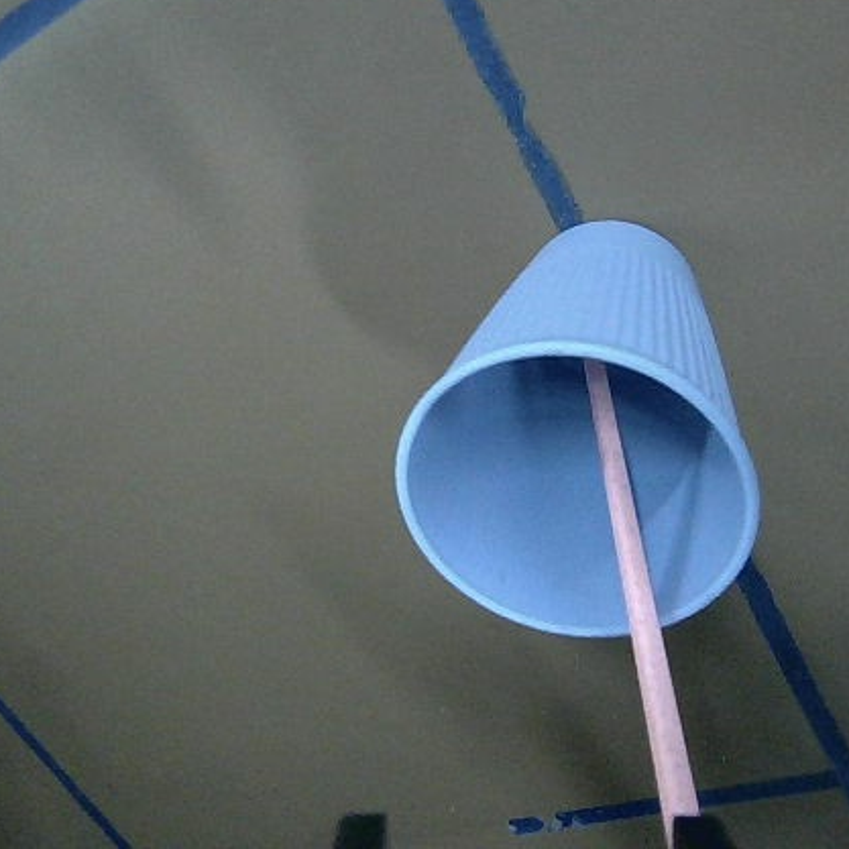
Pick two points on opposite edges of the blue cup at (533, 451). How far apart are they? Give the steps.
Physical size ≈ 7.9 cm
Opposite edges: (399, 492), (726, 394)
Size in the image = sqrt((726 - 399)^2 + (492 - 394)^2) = 341 px
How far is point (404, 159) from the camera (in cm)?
29.9
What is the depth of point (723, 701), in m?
0.370
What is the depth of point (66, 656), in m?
0.463
